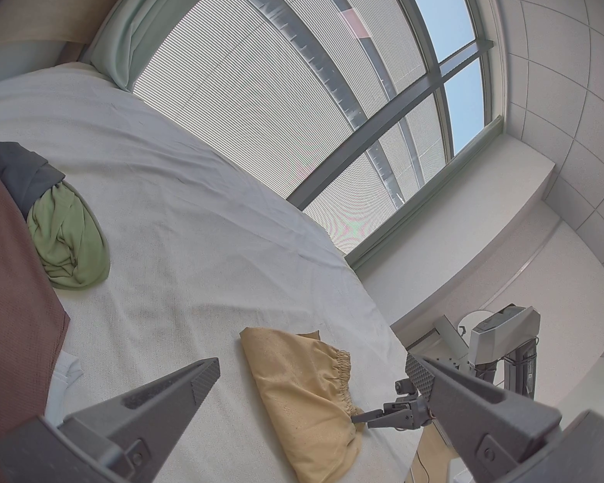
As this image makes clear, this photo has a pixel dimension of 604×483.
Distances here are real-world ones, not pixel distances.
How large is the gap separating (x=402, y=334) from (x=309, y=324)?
2463 mm

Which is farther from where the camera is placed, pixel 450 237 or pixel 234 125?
pixel 450 237

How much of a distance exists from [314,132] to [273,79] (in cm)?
45.6

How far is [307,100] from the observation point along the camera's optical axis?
44.48 inches

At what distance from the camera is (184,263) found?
1.012ft

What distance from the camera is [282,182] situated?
4.904 feet

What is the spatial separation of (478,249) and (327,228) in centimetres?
155.1

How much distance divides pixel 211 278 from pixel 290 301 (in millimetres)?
214

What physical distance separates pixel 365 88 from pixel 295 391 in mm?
1698

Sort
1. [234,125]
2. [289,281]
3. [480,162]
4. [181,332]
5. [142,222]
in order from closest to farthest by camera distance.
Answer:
[181,332], [142,222], [289,281], [234,125], [480,162]

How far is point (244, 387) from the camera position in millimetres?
226

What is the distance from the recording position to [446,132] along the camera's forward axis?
1664 millimetres

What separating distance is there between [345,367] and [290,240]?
0.56 meters

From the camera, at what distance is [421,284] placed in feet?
5.92

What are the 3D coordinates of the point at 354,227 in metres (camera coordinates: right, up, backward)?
(0.535, 0.151, -2.017)

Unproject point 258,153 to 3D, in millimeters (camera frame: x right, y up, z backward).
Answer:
(-287, 576, -1253)

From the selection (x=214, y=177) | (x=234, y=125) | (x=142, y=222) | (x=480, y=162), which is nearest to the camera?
(x=142, y=222)

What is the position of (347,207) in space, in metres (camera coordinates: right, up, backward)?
(0.418, 0.320, -1.812)

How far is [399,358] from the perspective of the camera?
0.77 m

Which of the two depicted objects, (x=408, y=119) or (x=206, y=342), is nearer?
(x=206, y=342)

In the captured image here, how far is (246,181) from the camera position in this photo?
98.4cm

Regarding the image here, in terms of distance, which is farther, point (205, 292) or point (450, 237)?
point (450, 237)

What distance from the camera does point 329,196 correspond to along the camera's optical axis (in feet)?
5.43
